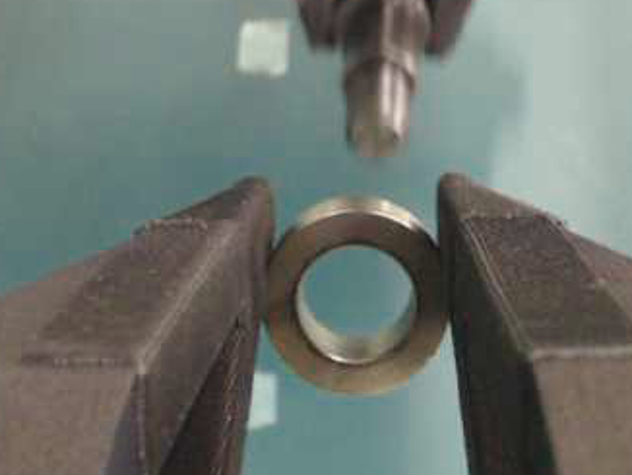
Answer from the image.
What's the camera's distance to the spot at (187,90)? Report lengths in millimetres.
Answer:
It's about 305 mm away.
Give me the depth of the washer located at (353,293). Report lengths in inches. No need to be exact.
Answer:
I'd say 11 in.
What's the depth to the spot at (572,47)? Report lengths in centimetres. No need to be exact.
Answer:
It's about 31 cm away.
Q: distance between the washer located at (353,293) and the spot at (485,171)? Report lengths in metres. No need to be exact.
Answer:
Approximately 0.05 m.
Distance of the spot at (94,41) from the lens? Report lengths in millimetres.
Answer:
Close to 308 mm.
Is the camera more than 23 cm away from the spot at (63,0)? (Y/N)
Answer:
Y
